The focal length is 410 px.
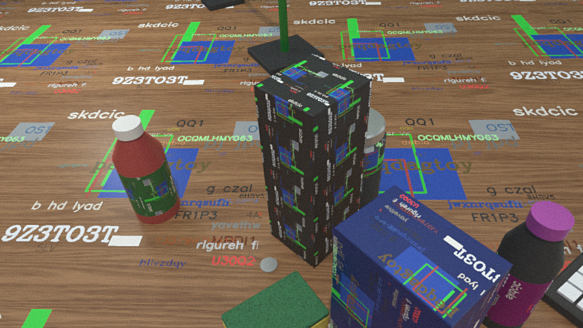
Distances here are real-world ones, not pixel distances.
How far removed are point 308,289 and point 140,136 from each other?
24.4 centimetres

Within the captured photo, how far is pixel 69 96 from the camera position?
75.6 cm

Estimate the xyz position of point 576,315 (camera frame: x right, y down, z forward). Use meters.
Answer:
(0.271, 0.144, 0.393)

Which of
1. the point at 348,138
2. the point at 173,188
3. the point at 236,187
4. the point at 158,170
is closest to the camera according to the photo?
the point at 348,138

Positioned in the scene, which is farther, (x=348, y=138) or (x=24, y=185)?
(x=24, y=185)

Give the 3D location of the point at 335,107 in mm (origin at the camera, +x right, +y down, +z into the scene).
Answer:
(36, -46, 340)

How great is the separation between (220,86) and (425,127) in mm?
369

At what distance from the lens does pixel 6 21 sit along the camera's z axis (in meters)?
1.041

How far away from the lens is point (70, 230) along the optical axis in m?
0.517

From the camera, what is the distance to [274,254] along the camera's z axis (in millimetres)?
476

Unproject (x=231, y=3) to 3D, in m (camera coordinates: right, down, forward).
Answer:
(-0.152, -0.405, 1.045)

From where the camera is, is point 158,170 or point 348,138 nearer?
point 348,138

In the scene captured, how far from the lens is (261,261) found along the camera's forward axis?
46.7 centimetres

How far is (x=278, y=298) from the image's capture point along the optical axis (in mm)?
404

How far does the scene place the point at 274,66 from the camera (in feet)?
2.555

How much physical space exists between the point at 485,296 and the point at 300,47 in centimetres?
66.4

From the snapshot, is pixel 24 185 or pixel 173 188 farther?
pixel 24 185

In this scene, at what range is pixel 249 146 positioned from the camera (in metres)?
0.625

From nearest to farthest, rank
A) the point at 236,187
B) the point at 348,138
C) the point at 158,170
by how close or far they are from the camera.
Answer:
the point at 348,138, the point at 158,170, the point at 236,187

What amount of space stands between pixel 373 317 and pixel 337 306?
0.165ft

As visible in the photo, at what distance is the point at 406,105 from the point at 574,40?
433 mm

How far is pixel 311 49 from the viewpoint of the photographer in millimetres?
824

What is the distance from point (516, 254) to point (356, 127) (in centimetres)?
16.9
